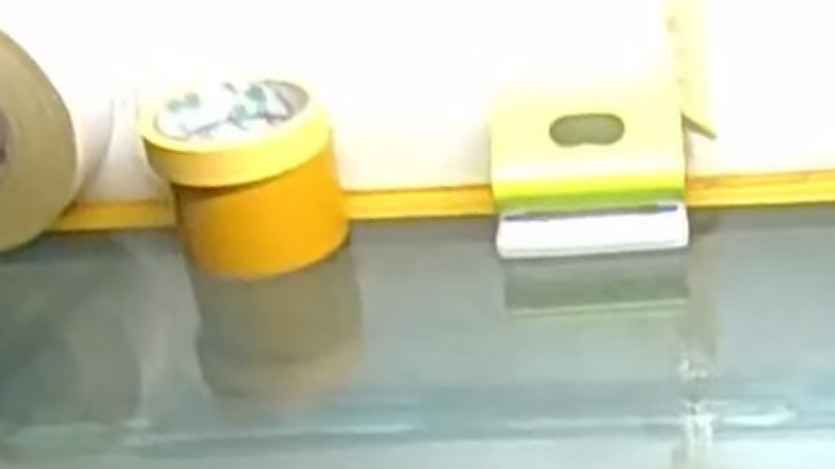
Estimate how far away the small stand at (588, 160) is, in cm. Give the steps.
Edge pixels: (489, 170), (686, 170)
True size ≈ 10.1 cm
Size in pixels = 686 − 489 = 197 px
Focal length ≈ 1440 px
Distance = focal length × true size / size in pixels = 1440 × 10.1 / 197 = 73.8 cm
